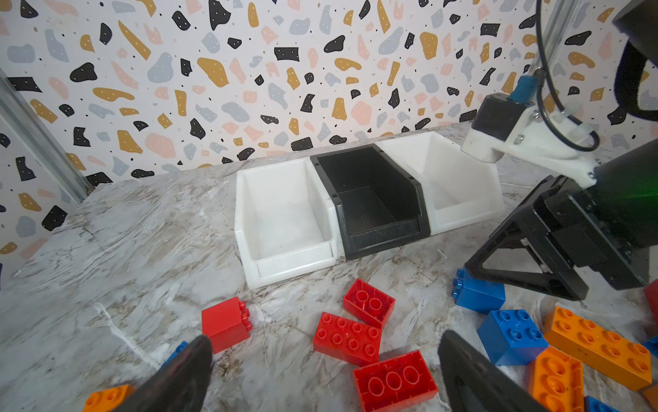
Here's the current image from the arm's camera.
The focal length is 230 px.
1. If someone accidentally deleted half the image and the studded blue lego @ (512, 339) vanished, which half went, right or left?
right
2. Pulling the studded blue lego @ (512, 339) toward the side edge of the photo it's closest to: left or right?
right
